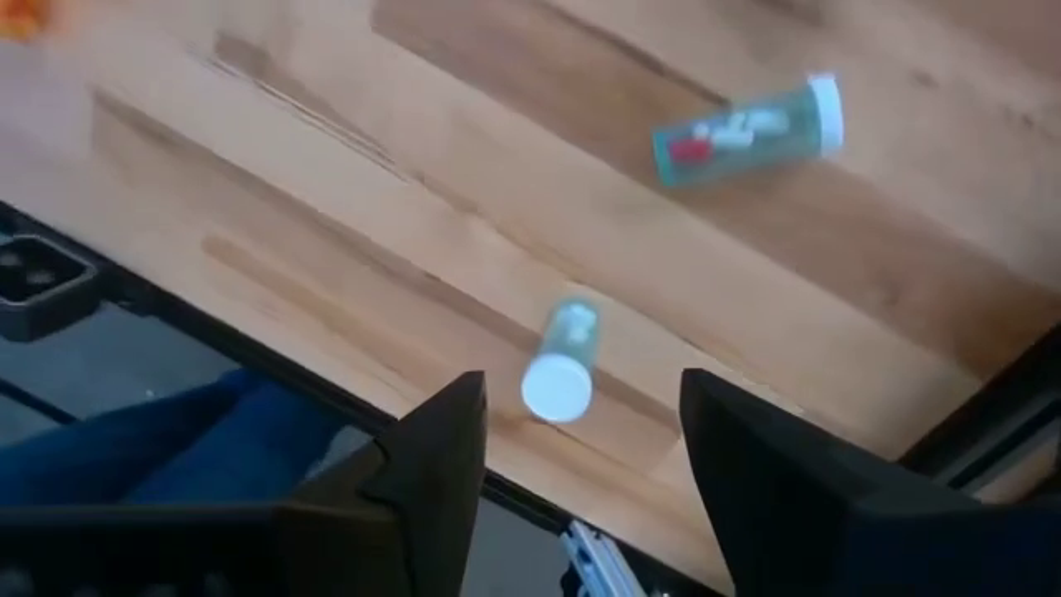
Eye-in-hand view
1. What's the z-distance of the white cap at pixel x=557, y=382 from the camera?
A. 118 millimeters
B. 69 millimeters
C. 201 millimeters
C. 201 millimeters
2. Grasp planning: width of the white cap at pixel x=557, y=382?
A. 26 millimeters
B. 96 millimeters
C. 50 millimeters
A. 26 millimeters
